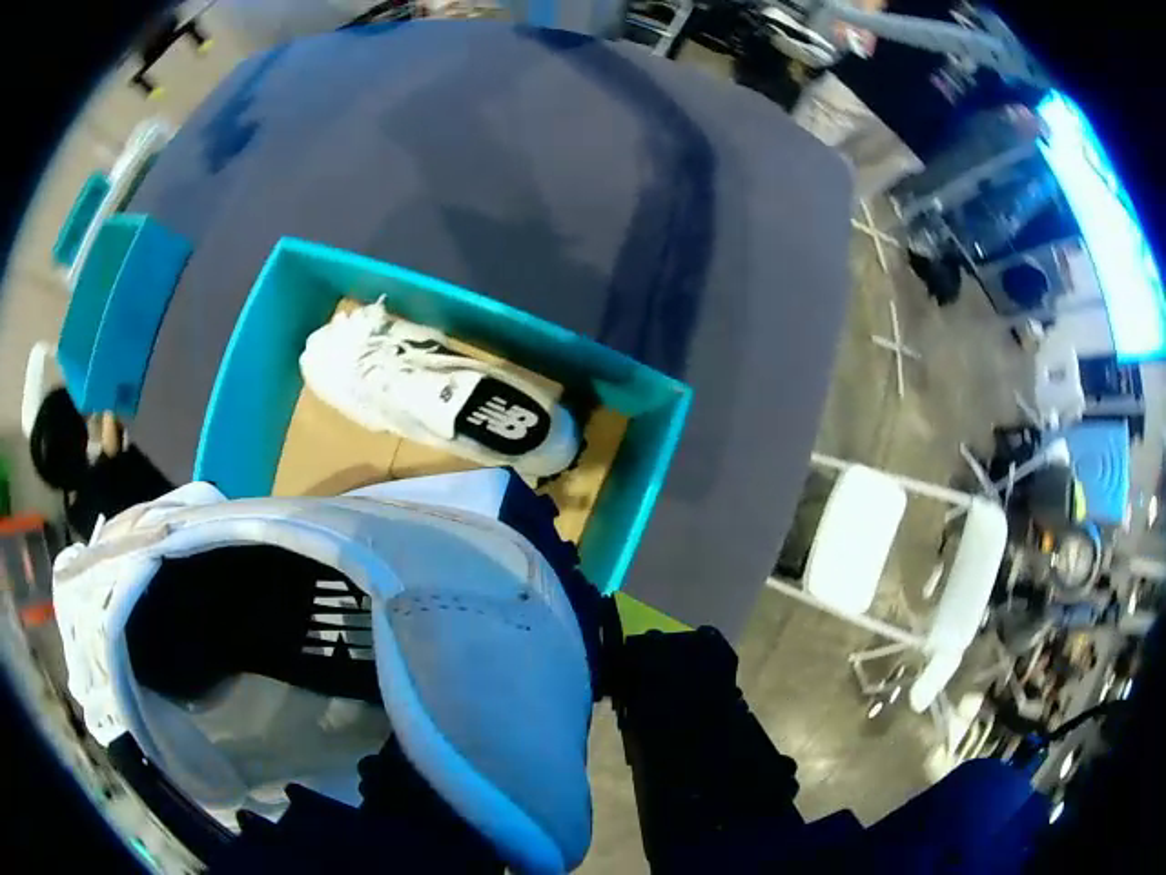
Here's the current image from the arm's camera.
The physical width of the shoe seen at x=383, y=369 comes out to 7.4 cm.
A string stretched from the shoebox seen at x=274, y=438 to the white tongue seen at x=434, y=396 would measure 24.0 cm.
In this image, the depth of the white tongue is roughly 26.8 cm.
